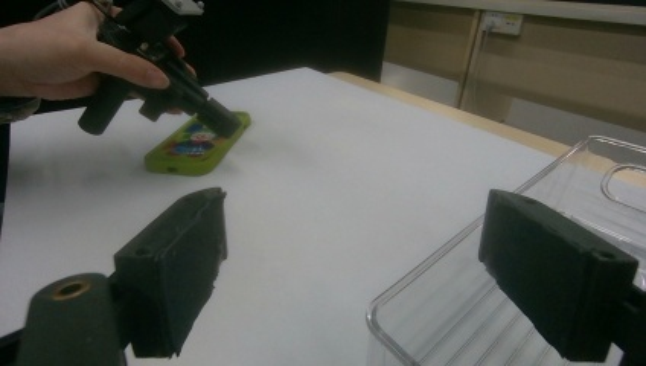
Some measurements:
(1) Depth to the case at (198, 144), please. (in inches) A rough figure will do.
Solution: 15 inches
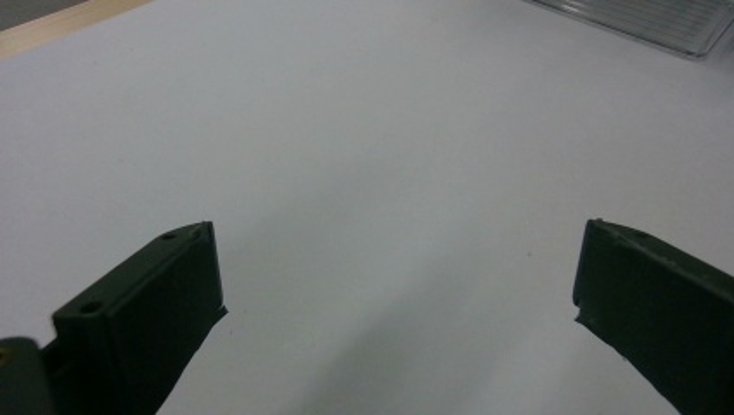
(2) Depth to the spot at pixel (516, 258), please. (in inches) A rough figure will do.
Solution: 7 inches
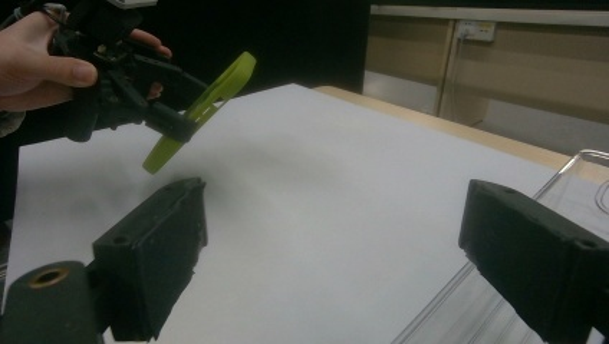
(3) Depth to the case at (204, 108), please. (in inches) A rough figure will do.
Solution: 11 inches
